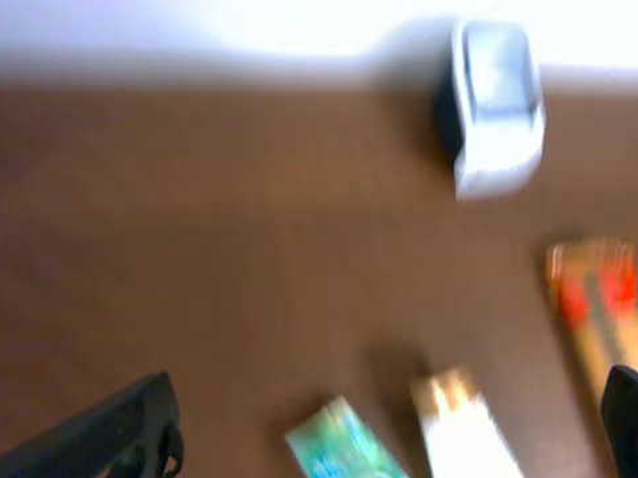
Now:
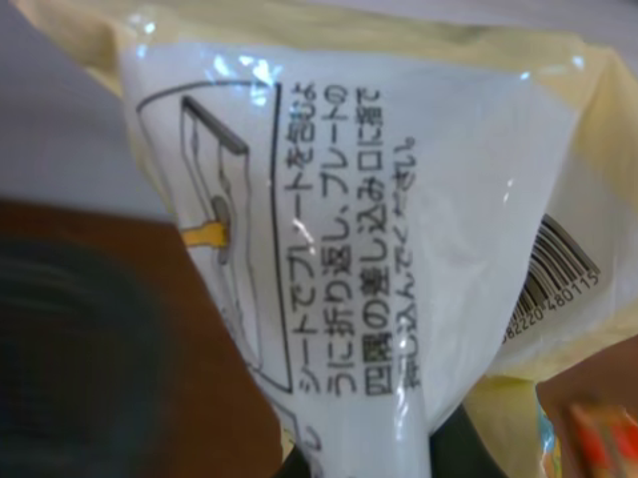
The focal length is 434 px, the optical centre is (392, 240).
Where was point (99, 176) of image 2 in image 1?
out of view
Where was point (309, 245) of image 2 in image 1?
out of view
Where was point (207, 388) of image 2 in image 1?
[2, 304]
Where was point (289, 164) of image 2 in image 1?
out of view
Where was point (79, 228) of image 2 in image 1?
out of view
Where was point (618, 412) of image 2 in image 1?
[614, 251]
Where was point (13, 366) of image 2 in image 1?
out of view
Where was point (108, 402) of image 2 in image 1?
out of view
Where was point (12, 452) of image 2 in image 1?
out of view
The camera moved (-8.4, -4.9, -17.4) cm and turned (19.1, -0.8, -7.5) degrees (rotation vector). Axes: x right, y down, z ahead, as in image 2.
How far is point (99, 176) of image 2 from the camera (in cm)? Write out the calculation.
Same point in image 1: out of view, so can't triangulate
Depth by eye: about 50.1 cm
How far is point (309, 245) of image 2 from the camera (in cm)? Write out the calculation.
Same point in image 1: out of view, so can't triangulate
Depth by eye: about 6.2 cm
